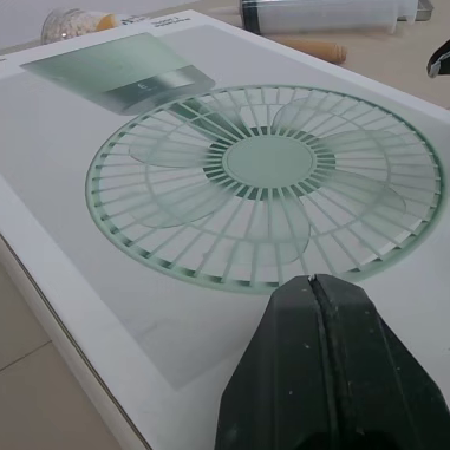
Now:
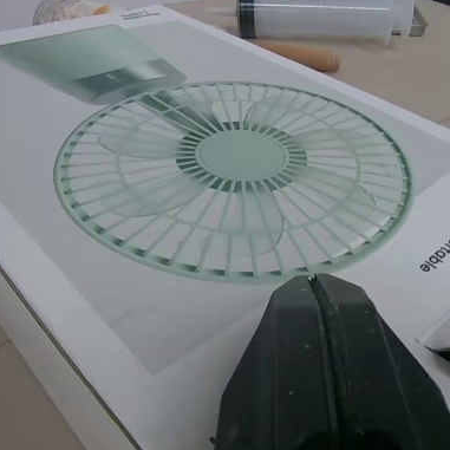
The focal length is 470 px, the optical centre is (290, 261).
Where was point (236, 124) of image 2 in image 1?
[264, 129]
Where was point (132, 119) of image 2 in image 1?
[161, 129]
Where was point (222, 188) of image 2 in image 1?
[249, 196]
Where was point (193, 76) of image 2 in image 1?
[221, 81]
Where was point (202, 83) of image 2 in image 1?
[231, 88]
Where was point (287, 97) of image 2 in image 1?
[316, 98]
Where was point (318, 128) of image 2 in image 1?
[347, 129]
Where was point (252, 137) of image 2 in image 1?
[279, 142]
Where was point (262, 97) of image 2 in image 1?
[290, 99]
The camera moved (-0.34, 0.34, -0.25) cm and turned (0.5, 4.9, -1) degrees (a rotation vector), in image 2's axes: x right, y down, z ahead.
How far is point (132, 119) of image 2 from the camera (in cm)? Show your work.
In image 1: (161, 129)
Lens distortion: small
With the camera's turn undone = (161, 129) rotated by (-0.5, -4.9, 1) degrees = (119, 127)
Parallax in x = 119 − 132 = -13 px
Pixels from centre = 119 − 290 = -171 px
Depth = (focal length × move right − pixels from centre × move ahead) ÷ parallax = (470 × (-0.34) − (-171) × (-0.25)) ÷ (-13) = (-159.8 − 42.75) ÷ (-13) = -202.55 ÷ (-13) = 15.6 cm
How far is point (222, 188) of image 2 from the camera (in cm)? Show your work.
In image 1: (249, 196)
Lens distortion: small
With the camera's turn undone = (249, 196) rotated by (-0.5, -4.9, 1) degrees = (209, 198)
Parallax in x = 209 − 222 = -13 px
Pixels from centre = 209 − 290 = -81 px
Depth = (focal length × move right − pixels from centre × move ahead) ÷ parallax = (470 × (-0.34) − (-81) × (-0.25)) ÷ (-13) = (-159.8 − 20.25) ÷ (-13) = -180.05 ÷ (-13) = 13.9 cm
